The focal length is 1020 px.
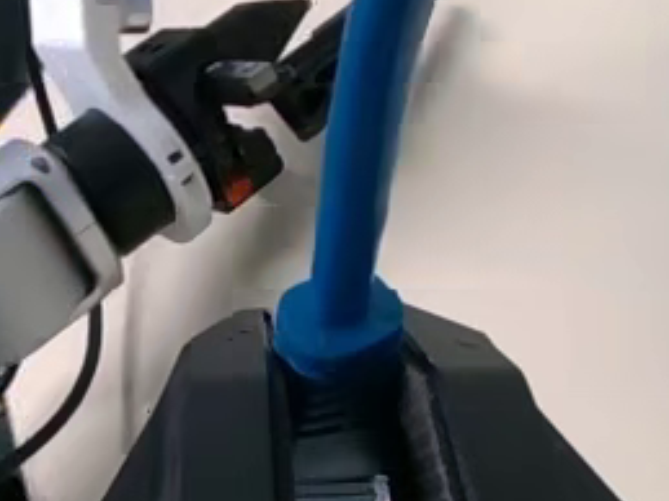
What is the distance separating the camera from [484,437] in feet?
0.24

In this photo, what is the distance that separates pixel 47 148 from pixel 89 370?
11.2 centimetres

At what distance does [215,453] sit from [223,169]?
0.948ft

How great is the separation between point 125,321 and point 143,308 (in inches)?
0.48

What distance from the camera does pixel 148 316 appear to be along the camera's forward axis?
41.3cm

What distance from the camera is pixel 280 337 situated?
8.6cm

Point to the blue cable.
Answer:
(411,16)

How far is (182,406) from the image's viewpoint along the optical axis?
0.07 meters

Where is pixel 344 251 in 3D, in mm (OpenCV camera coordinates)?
(1, 0, 79)

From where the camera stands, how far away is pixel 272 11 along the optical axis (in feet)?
1.26

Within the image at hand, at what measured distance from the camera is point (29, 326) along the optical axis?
0.32m

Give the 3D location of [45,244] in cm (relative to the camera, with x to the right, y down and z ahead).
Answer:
(-9.2, -0.2, 31.8)

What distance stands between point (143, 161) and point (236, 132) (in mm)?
46

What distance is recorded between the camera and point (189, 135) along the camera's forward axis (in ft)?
1.14

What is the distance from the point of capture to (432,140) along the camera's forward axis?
1.119 ft

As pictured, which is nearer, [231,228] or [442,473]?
[442,473]

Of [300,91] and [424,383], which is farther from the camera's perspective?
[300,91]
